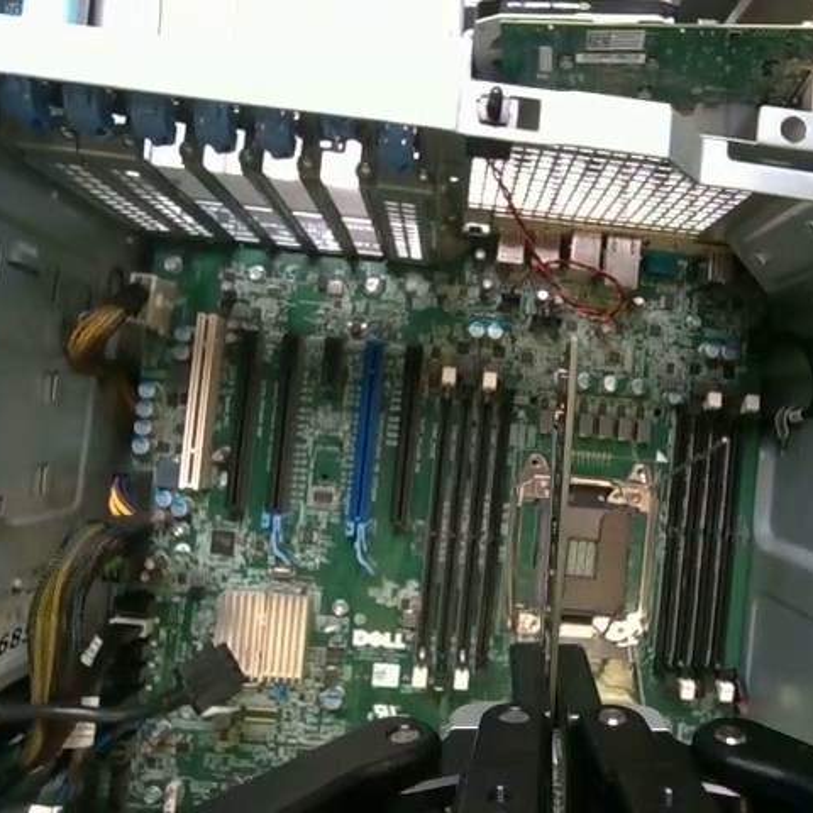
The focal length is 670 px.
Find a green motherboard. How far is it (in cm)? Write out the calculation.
Position in the image: (358, 541)
Edges: (440, 725), (447, 267)
Span in pixels = sqrt((447 - 440)**2 + (725 - 267)**2) = 458 px
Actual span ~ 23.9 cm
Depth = focal length * actual span / span in pixels = 670 * 23.9 / 458 = 35.0 cm
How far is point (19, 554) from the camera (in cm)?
26.5
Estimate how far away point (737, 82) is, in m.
0.32
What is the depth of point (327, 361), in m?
0.34
